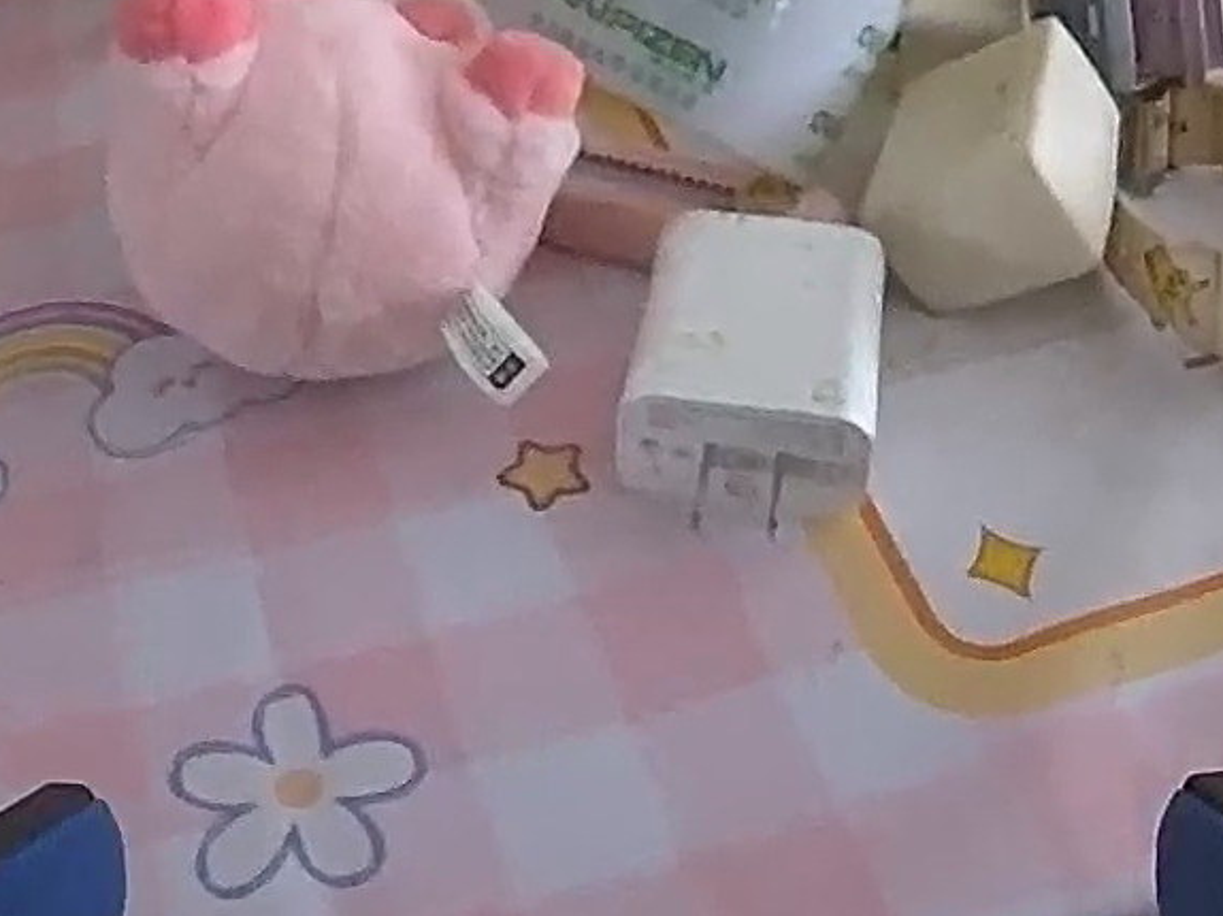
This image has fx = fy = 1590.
Which piece, left or right, would the white plug charger located at [755, 373] land in if the picture were sliced top to bottom at a point between the pink plush toy and the white plug charger located at [755, 373]?
right
Reading the scene left to right like a line of text, which comes first, the white plug charger located at [755, 373] or the cream block charger located at [996, 167]?
the white plug charger
A tool is carried from the cream block charger located at [996, 167] straight over to the pink plush toy. Does it head right or left in the picture?
left
If the photo were rotated 90 degrees clockwise, which would be further left: the cream block charger located at [996, 167] or the white plug charger located at [755, 373]?
the white plug charger
